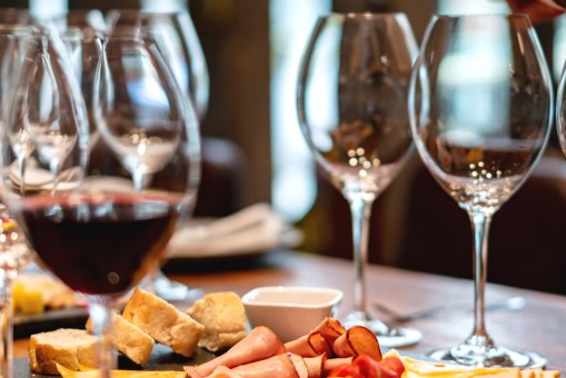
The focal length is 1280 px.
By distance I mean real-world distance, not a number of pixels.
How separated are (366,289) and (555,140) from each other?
200cm

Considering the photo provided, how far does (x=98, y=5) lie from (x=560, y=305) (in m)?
3.88

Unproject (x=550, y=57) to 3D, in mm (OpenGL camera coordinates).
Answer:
(623, 306, -2956)

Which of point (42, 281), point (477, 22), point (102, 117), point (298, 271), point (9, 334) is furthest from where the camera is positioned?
point (298, 271)

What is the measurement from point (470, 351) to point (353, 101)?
29 centimetres

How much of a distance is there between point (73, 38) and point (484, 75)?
0.48 metres

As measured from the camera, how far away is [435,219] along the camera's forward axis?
216cm

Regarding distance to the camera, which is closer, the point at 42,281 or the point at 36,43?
the point at 36,43

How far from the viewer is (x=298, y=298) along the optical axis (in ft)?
3.79

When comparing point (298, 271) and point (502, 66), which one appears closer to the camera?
point (502, 66)

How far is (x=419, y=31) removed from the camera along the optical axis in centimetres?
331

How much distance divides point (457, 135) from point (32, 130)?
0.50 meters

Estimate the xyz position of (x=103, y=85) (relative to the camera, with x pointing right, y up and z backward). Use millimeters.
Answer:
(-107, 62, -763)

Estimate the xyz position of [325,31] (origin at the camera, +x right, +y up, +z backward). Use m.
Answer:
(0.04, 0.16, -1.33)

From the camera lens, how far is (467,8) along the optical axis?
12.0 feet

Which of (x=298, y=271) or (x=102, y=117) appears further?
(x=298, y=271)

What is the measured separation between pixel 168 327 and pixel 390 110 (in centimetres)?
37

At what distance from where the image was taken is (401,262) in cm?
221

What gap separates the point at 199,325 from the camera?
108 centimetres

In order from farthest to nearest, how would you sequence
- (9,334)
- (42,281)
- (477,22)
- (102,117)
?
1. (42,281)
2. (477,22)
3. (9,334)
4. (102,117)

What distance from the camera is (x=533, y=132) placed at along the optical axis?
118 centimetres

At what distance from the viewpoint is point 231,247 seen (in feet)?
5.84

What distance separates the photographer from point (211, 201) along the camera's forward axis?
106 inches
